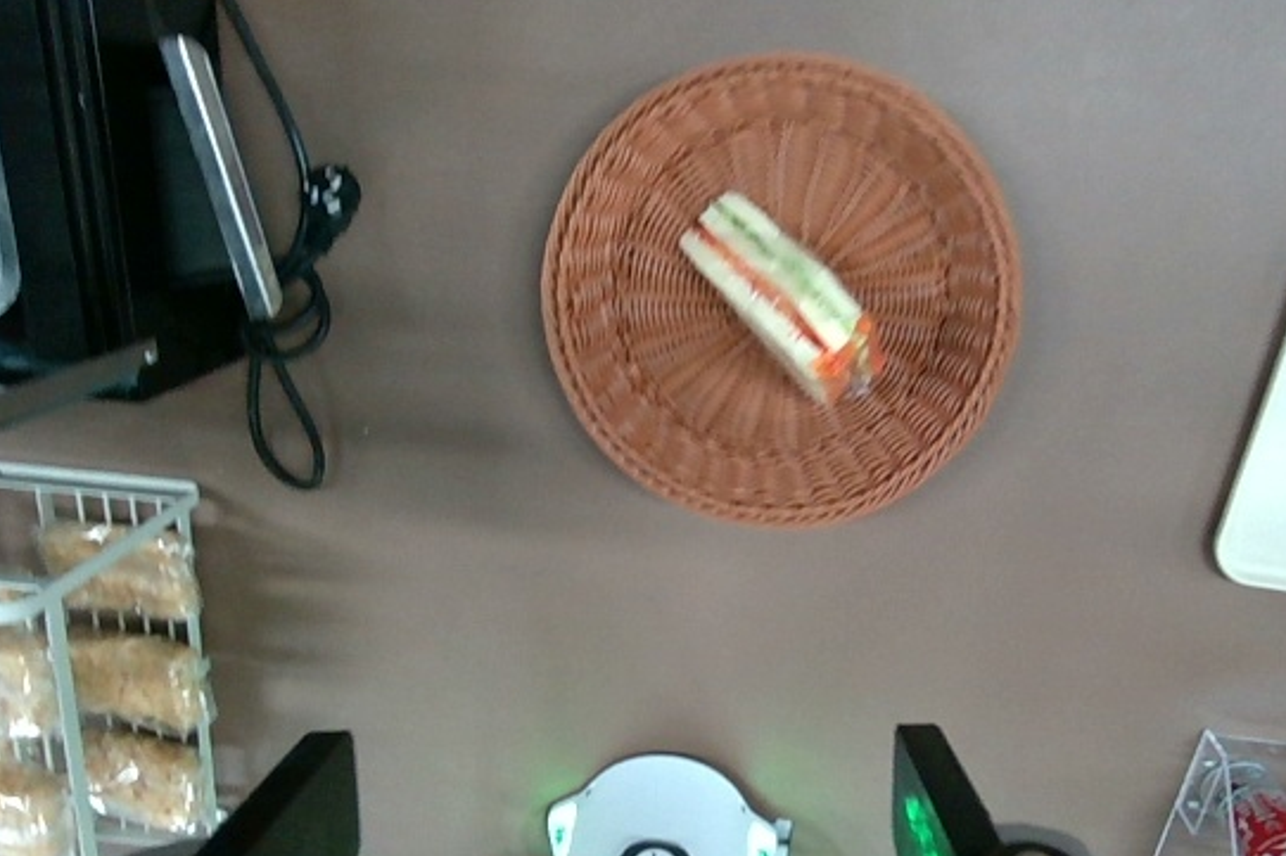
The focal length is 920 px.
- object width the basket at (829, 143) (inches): 11.4
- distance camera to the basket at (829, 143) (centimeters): 57.3
